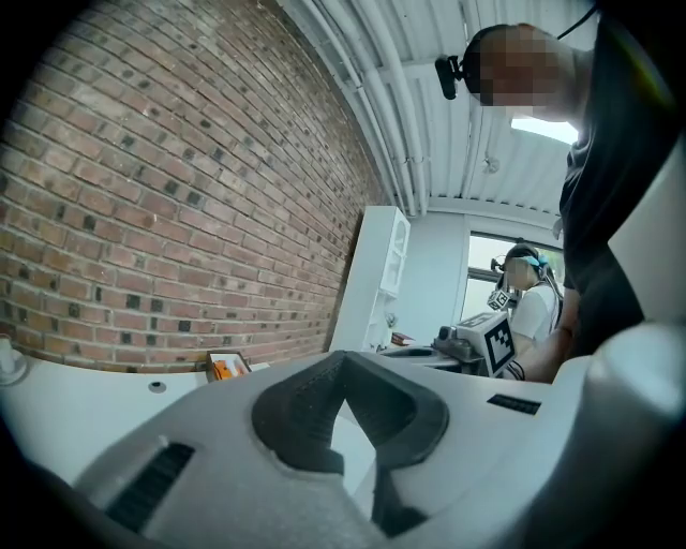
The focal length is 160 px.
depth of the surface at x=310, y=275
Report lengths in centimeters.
95.6 cm from the camera.
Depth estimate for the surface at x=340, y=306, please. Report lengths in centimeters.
Somewhere near 134.6 cm.
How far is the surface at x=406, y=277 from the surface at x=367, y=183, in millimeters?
About 1398 mm.
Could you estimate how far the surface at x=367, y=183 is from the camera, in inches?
56.0 in or so.
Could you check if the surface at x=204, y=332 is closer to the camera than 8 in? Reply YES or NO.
NO
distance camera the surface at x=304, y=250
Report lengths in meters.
I'd say 0.884 m.
